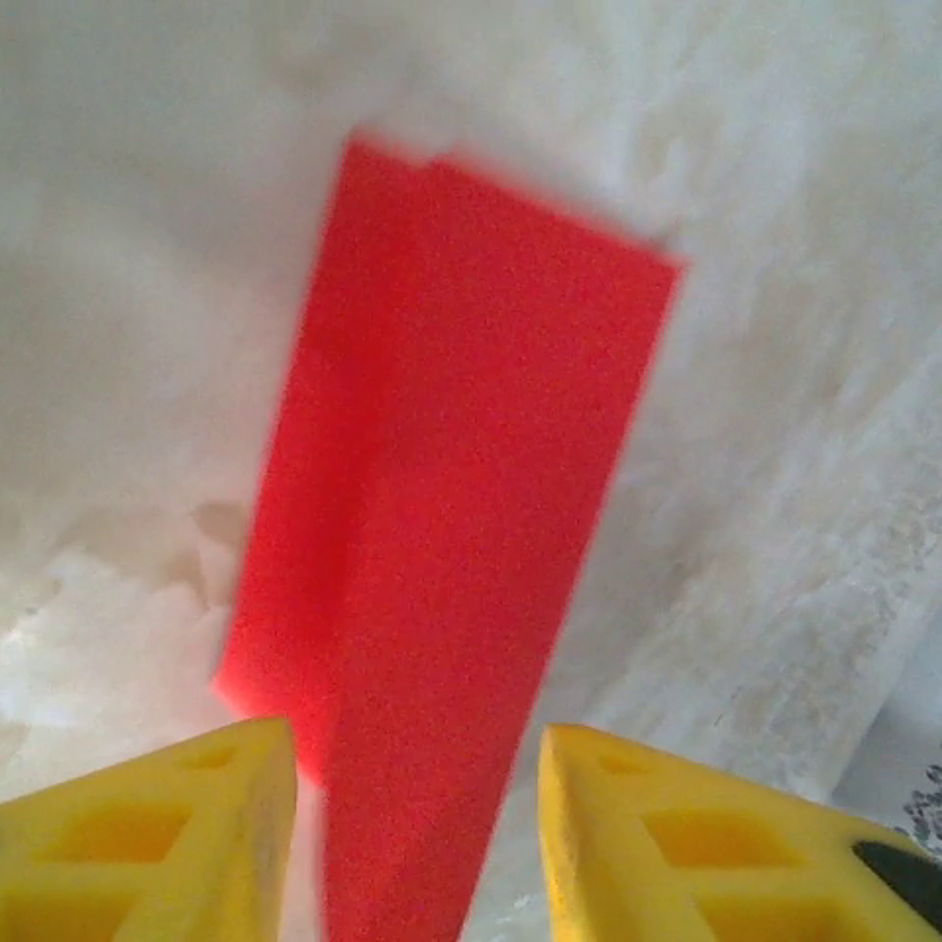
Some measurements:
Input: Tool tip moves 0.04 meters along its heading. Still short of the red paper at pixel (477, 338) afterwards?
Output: Yep.
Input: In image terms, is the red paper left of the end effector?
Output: Nope.
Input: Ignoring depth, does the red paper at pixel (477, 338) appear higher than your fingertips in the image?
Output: Yep.
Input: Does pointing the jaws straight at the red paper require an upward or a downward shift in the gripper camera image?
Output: up
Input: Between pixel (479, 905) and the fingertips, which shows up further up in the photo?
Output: The fingertips.
